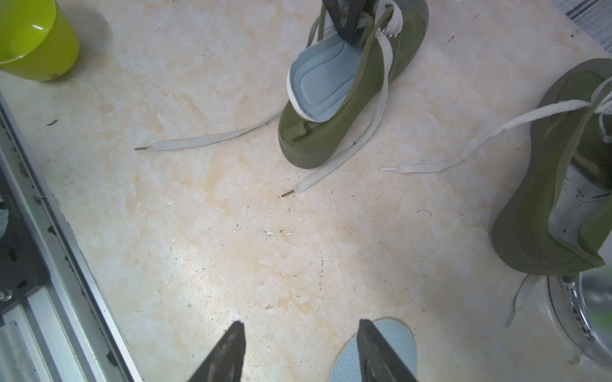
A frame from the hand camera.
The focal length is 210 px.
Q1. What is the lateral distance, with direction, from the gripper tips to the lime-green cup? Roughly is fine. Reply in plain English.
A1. Roughly 12 inches left.

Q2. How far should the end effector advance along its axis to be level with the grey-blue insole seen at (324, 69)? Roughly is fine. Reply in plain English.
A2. 8 inches in the pointing direction.

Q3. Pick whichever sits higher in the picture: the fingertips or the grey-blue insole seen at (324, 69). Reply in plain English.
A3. The grey-blue insole seen at (324, 69) is higher in the picture.

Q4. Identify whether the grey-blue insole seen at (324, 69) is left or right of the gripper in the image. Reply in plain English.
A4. My answer: right.

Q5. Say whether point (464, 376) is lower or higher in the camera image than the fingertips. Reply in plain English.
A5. Point (464, 376) is lower in the camera image.

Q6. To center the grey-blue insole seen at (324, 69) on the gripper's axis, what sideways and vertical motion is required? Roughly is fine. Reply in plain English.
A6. You'd move 1 inch right and 4 inches up.

